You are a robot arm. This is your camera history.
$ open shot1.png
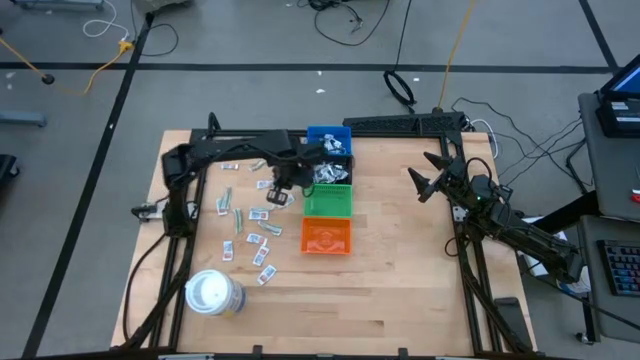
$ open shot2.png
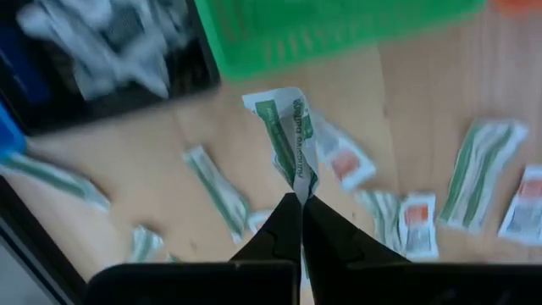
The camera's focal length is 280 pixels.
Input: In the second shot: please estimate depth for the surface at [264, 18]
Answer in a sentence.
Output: The depth of the surface at [264, 18] is 6.2 in.
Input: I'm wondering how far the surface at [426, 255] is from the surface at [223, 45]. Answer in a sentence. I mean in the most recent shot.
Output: The surface at [223, 45] and the surface at [426, 255] are 9.0 in apart.
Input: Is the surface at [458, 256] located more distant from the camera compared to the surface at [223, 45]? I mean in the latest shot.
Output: yes
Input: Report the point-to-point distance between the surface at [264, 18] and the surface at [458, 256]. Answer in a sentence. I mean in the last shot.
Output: In the real scene, the surface at [264, 18] and the surface at [458, 256] are separated by 9.5 in, point to point.
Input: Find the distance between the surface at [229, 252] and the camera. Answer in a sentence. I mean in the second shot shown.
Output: Looking through the camera, the surface at [229, 252] is about 9.4 in away.
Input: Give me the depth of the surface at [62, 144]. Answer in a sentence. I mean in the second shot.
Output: Relative to the camera, the surface at [62, 144] sits at a depth of 8.0 in.
